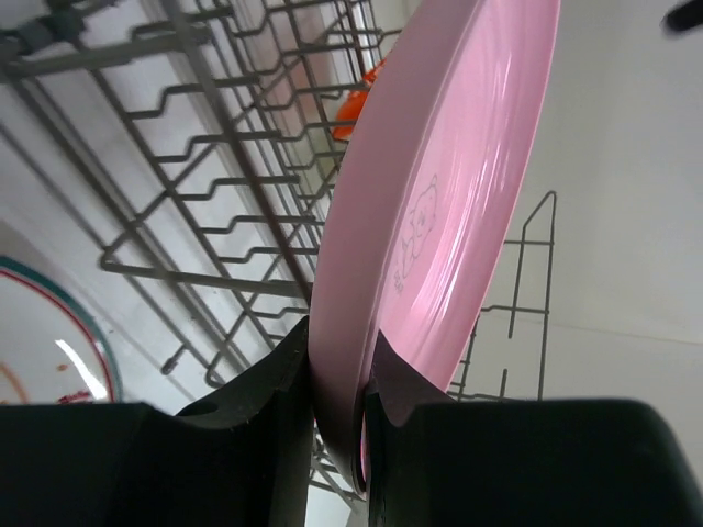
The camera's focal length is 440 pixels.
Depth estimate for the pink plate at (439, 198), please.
18.9 centimetres

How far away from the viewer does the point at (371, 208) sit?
8.4 centimetres

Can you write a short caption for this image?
A gripper holds a pink plate with a little animal drawing on it beside a wire dish rack.

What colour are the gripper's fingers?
The gripper's fingers are black.

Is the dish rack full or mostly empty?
The part of the rack in view is mostly empty.

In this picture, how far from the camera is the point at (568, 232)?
66.2 centimetres

